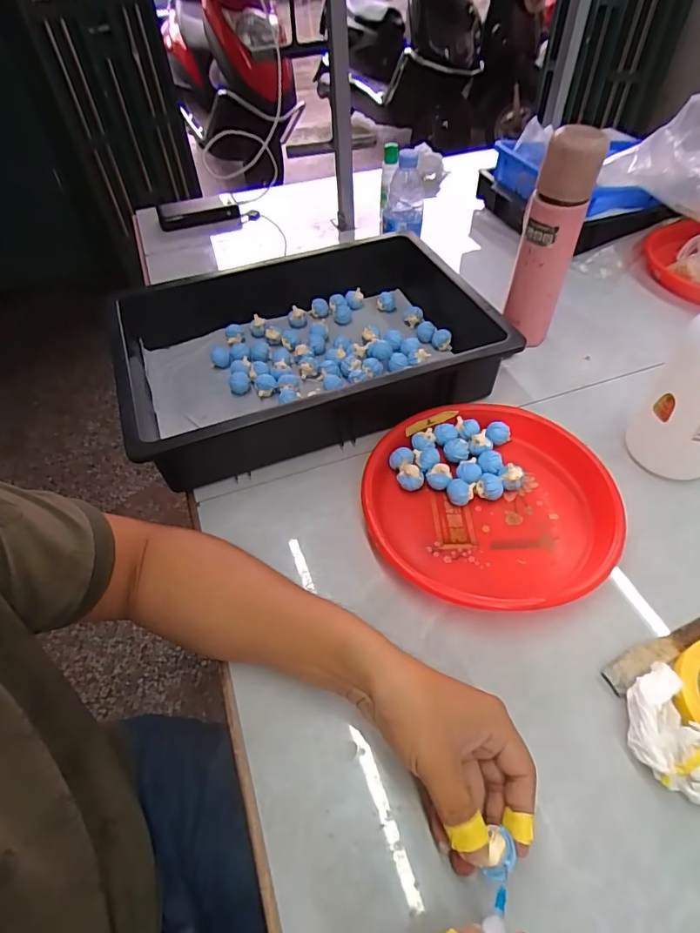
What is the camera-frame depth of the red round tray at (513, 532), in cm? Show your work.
Edge pixels: (360, 503), (624, 503)
Physical span parallel to the image plane ≈ 27.8 cm
Apparent span = 624 − 360 = 264 px
Focal length ≈ 490 px
Distance = focal length × physical span ÷ apparent span = 490 × 27.8 ÷ 264 = 51.6 cm
